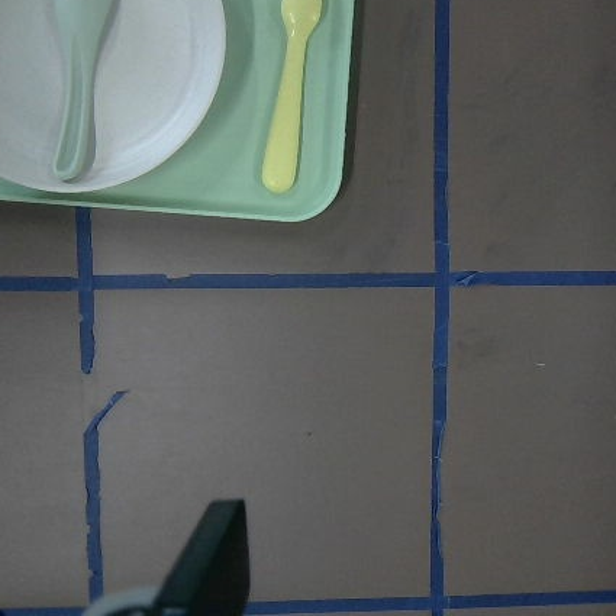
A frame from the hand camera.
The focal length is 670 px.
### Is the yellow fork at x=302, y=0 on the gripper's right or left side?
left

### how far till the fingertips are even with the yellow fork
~30.8 cm

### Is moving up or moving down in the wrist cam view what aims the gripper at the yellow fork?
up

